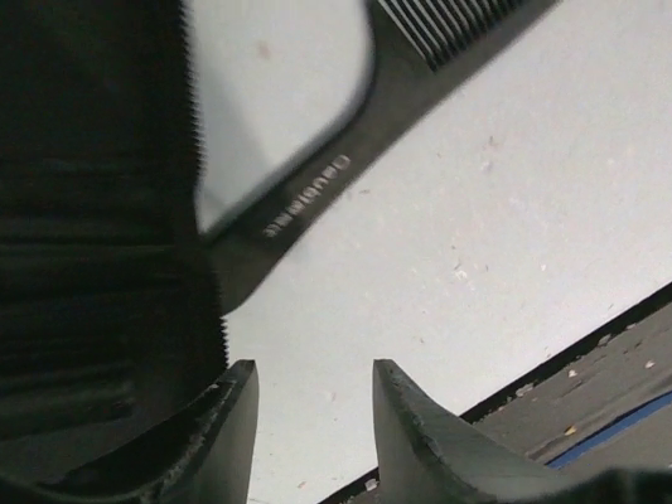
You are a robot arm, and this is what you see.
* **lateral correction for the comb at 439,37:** Right
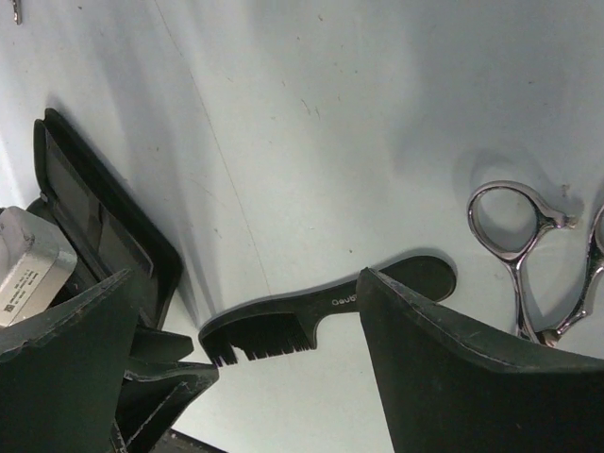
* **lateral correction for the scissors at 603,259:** Right
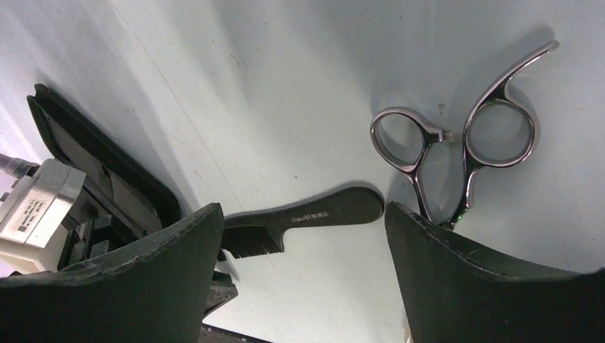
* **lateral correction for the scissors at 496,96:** Right
